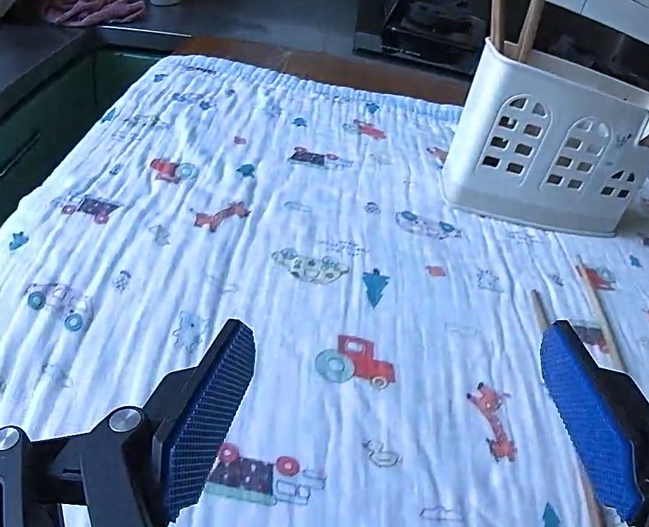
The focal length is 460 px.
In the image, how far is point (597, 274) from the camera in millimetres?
355

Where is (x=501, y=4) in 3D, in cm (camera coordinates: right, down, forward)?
(13.0, -19.6, 28.8)

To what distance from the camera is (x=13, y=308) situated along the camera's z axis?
24.0 centimetres

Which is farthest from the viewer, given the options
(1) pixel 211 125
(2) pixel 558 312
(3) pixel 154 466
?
(1) pixel 211 125

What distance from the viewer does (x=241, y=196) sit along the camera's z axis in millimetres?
359

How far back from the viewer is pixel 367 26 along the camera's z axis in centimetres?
78.9

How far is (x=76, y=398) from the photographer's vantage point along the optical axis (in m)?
0.214

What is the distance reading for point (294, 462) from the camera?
217 millimetres

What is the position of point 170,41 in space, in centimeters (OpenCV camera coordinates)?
(-25.6, -33.7, 63.2)

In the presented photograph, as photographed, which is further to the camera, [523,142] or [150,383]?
[523,142]

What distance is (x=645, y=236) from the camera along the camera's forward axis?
41.8 centimetres

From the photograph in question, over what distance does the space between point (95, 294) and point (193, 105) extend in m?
0.259

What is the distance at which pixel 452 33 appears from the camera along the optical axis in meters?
0.805

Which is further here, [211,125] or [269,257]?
[211,125]

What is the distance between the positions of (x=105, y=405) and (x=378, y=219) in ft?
0.813

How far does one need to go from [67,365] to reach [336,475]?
157 mm

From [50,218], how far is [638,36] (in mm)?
1445

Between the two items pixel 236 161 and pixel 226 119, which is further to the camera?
pixel 226 119

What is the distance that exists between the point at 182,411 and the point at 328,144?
381 mm

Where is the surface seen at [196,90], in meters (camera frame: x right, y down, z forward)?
(-0.149, -0.188, 0.474)

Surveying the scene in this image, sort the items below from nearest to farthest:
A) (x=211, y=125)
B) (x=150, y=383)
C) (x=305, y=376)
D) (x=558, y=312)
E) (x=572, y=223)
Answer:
(x=150, y=383), (x=305, y=376), (x=558, y=312), (x=572, y=223), (x=211, y=125)

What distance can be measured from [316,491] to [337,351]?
8.8 cm

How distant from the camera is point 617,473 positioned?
66 mm
